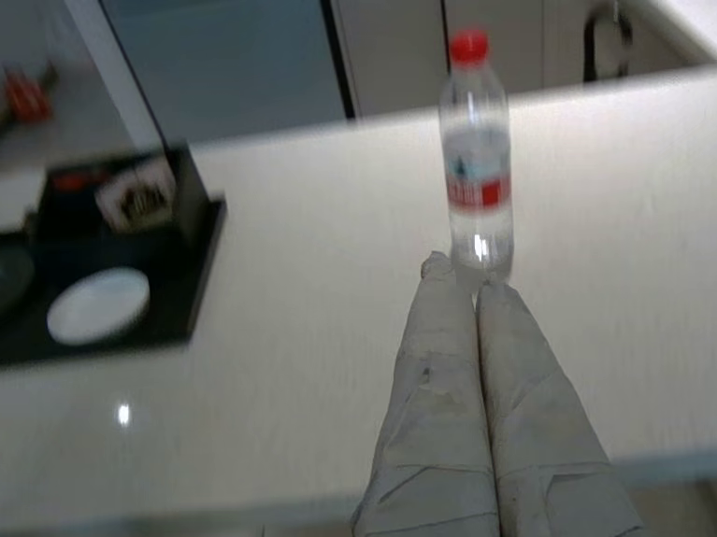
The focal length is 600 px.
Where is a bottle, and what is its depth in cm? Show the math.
Location: (478, 168)
Opposite edges: (443, 157), (509, 153)
Size in pixels = sqrt((509 - 443)^2 + (157 - 153)^2) = 66 px
Actual size ≈ 5.9 cm
Depth = focal length * actual size / size in pixels = 600 * 5.9 / 66 = 53.6 cm
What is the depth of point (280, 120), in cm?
190.2
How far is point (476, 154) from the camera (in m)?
0.529
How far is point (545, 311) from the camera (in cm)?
54.7
